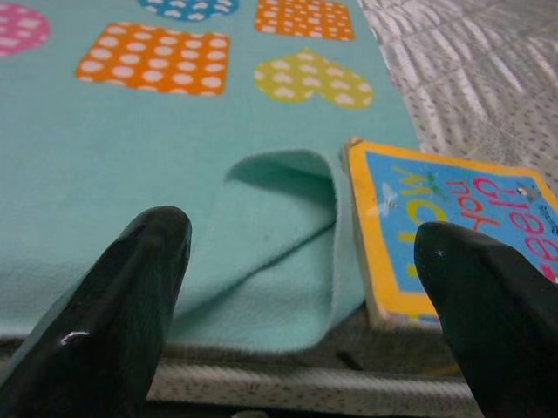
Of the pair pixel (152, 107) and pixel (307, 305), the one farther out is pixel (152, 107).
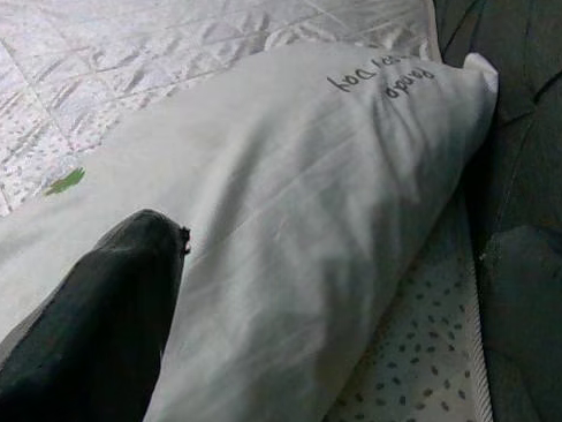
Of the pair pixel (218, 319) and pixel (399, 118), the one farther out is pixel (399, 118).
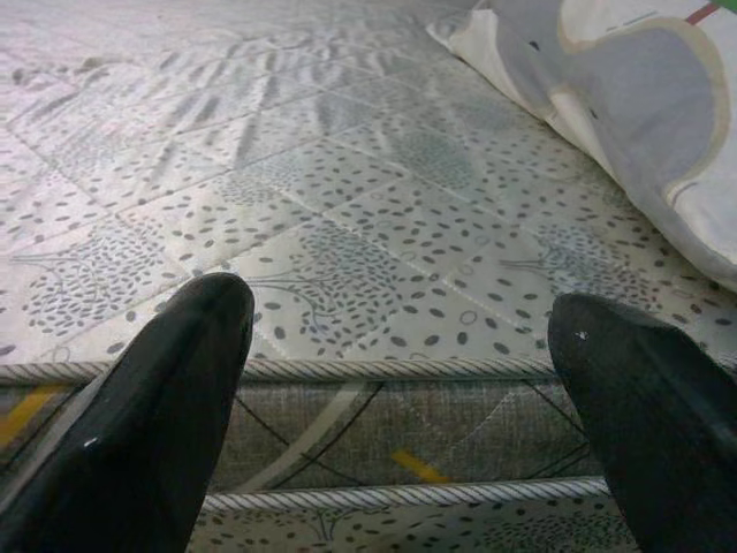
Of the pair pixel (142, 77) and pixel (111, 213), the one farther out is pixel (142, 77).
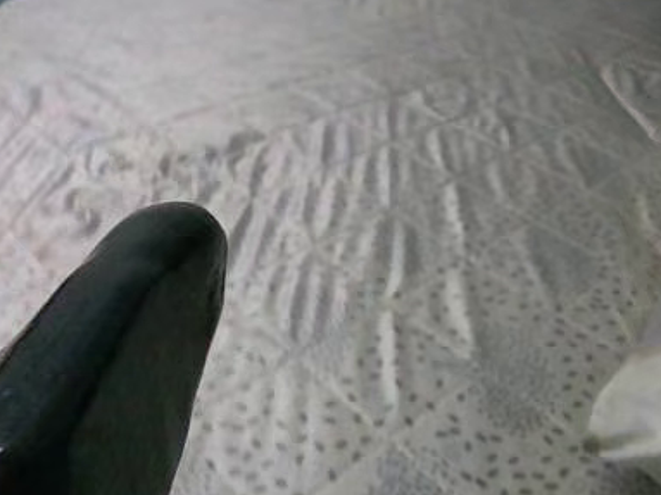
Of the pair pixel (221, 254) and pixel (506, 287), the one farther out is pixel (506, 287).
